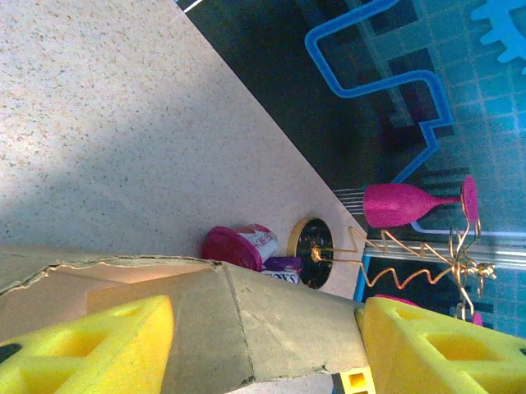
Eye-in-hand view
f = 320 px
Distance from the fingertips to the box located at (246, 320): 29 mm.
